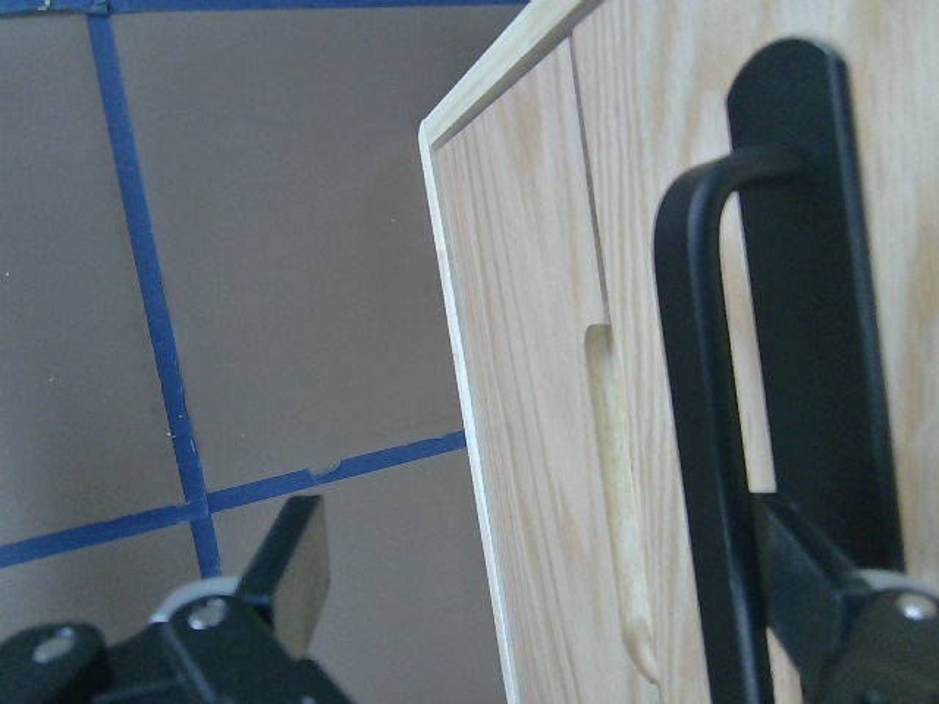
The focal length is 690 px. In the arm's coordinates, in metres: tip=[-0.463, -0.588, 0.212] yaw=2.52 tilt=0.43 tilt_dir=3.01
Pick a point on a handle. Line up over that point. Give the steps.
Handle: pixel (704, 442)
Where the gripper would land: (367, 425)
Offset right in the picture ≈ 0.021 m
Offset up in the picture ≈ 0.020 m, ignoring height (the point only appears below the landing spot because of the viewpoint)
Picture right, in the arm's axes = (cos(yaw), sin(yaw)) = (cos(2.52), sin(2.52)) = (-0.813, 0.582)
Picture up, in the arm's axes = (-sin(yaw), cos(yaw)) = (-0.582, -0.813)
Move = offset right · picture right + offset up · picture up = 0.021 · (-0.813, 0.582) + 0.020 · (-0.582, -0.813) = (-0.029, -0.004) m
Target = tip + move = (-0.463, -0.588) + (-0.029, -0.004) = (-0.492, -0.592) m
Length of the move = √((-0.029)² + (-0.004)²) = 0.029 m
Lined up before the move (within 0.02 m)? 0.029 ≥ 0.02, so no
